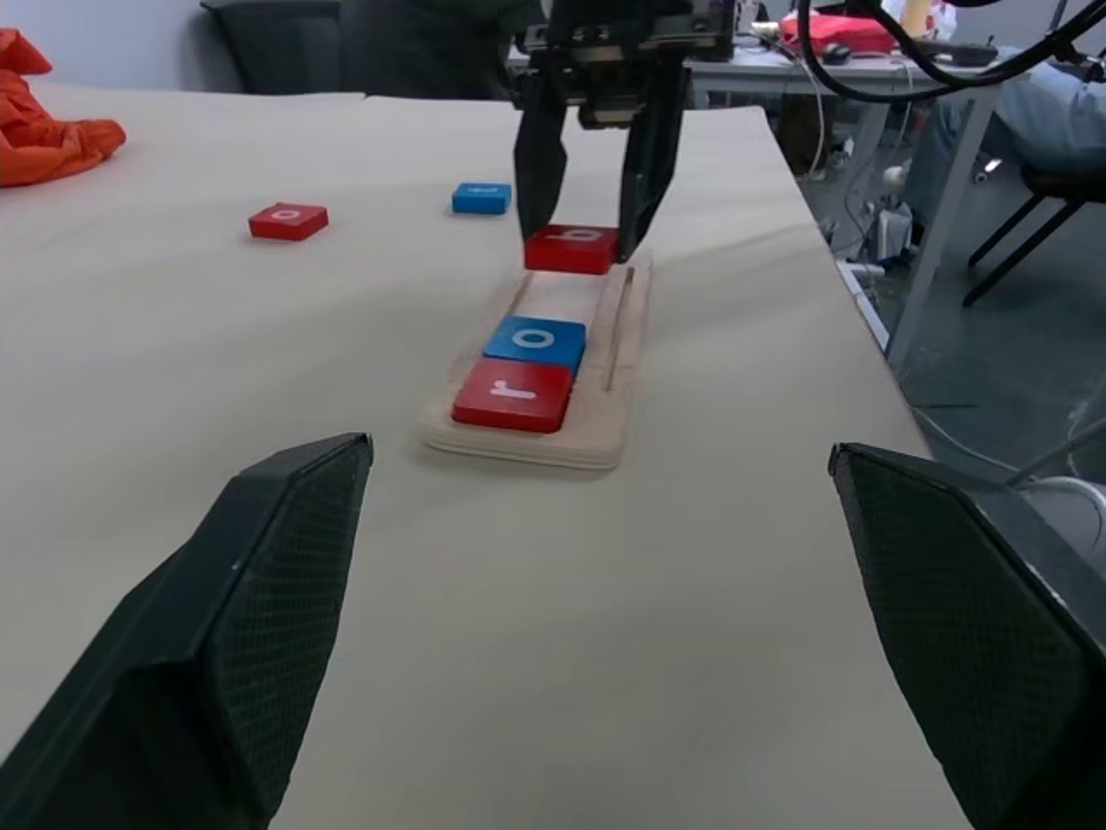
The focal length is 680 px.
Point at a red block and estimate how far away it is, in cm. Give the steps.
Location: (571, 249)
Opposite edges: (525, 247), (615, 252)
Size in pixels = sqrt((615 - 525)**2 + (252 - 247)**2) = 90 px
Real size ~ 3.4 cm
Distance = focal length * real size / size in pixels = 680 * 3.4 / 90 = 25.7 cm
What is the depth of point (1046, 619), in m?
0.060
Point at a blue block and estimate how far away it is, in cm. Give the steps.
Location: (524, 338)
Opposite edges: (497, 332), (583, 351)
Size in pixels = sqrt((583 - 497)**2 + (351 - 332)**2) = 88 px
Real size ~ 3.2 cm
Distance = focal length * real size / size in pixels = 680 * 3.2 / 88 = 24.7 cm
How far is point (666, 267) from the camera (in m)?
0.329
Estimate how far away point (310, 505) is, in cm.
7.9
